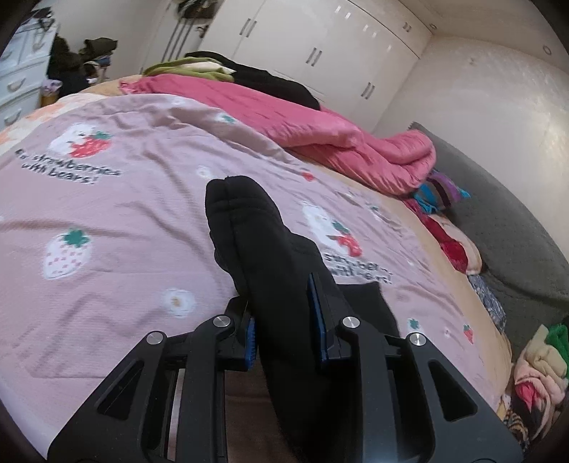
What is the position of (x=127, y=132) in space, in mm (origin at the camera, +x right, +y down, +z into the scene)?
(-331, -206, 346)

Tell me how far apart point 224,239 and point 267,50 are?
2.536 m

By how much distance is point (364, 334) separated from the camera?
2.74 inches

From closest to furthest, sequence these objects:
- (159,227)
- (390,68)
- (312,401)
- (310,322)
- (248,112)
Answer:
(312,401)
(310,322)
(159,227)
(248,112)
(390,68)

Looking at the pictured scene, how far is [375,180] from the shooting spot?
3.334 ft

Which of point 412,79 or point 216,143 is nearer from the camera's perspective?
point 216,143

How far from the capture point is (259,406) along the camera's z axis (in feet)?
0.533

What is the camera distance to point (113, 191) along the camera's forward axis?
0.808ft

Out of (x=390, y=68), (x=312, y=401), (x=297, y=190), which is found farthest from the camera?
(x=390, y=68)

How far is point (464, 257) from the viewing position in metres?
0.864

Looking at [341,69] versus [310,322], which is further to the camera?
[341,69]

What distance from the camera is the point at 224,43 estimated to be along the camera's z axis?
163.1 centimetres

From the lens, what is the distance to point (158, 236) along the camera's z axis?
9.66 inches

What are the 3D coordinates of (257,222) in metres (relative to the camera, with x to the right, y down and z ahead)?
(-0.014, -0.005, 0.115)

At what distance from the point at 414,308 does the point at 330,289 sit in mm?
434

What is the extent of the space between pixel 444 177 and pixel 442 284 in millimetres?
1008

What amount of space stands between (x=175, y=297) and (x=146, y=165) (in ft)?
0.802

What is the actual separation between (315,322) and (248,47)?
2.579 metres

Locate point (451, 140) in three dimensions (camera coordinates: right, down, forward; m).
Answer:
(1.610, -0.860, 1.548)

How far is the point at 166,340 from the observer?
2.52 inches

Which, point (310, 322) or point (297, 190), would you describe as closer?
point (310, 322)

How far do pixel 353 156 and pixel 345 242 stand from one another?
639 millimetres

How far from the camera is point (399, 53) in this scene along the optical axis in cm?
181.7
